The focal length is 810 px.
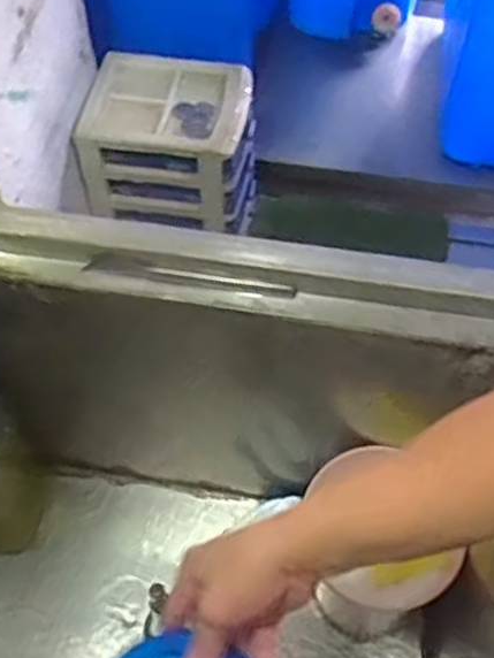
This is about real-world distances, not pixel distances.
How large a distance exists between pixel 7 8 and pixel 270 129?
1.427 feet

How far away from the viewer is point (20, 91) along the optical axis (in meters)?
0.70

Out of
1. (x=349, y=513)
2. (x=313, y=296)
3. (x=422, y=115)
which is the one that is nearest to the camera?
(x=349, y=513)

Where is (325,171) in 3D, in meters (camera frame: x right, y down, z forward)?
(0.103, -0.206, 1.049)

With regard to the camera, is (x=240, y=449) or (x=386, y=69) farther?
(x=386, y=69)

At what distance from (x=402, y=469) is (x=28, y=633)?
0.59 metres

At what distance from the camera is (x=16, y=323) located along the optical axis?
30.11 inches

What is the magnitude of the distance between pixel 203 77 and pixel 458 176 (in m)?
0.37

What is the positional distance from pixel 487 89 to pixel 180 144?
1.298ft

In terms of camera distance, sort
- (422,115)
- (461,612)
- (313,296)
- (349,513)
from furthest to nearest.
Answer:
(422,115), (461,612), (313,296), (349,513)

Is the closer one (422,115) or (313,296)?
(313,296)

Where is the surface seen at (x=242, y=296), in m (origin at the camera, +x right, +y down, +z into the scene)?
(-0.003, -0.026, 0.639)

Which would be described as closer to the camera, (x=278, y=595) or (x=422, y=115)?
(x=278, y=595)

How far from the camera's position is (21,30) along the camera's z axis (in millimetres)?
690

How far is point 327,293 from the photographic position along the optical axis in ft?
2.07

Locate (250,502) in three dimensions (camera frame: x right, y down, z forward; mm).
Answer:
(6, 203, 973)

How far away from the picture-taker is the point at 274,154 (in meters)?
1.04

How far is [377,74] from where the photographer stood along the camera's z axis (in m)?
1.13

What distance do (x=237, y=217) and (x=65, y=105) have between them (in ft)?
0.73

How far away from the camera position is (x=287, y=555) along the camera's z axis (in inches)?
19.77

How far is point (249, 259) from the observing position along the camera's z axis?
63.2 cm

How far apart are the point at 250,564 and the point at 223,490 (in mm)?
481

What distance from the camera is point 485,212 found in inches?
45.07
